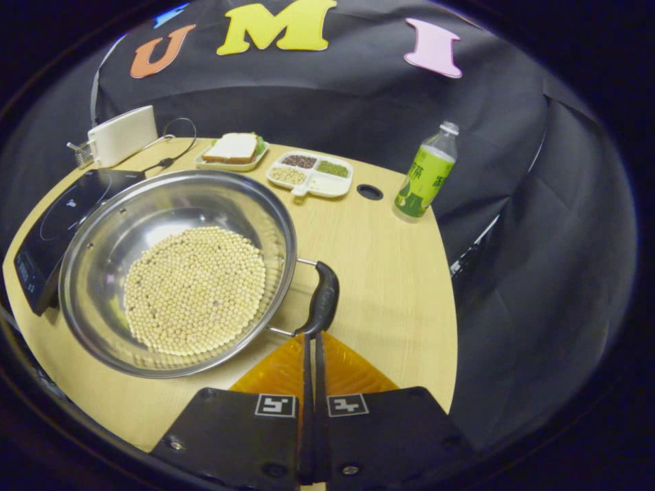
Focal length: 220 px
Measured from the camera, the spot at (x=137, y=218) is 21.7 cm away.
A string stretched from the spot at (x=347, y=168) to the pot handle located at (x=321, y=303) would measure 39.1 cm.
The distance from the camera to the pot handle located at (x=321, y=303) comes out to 16.0 cm.
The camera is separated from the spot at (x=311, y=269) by 27.5 cm.
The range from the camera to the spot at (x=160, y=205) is 23.9 cm.
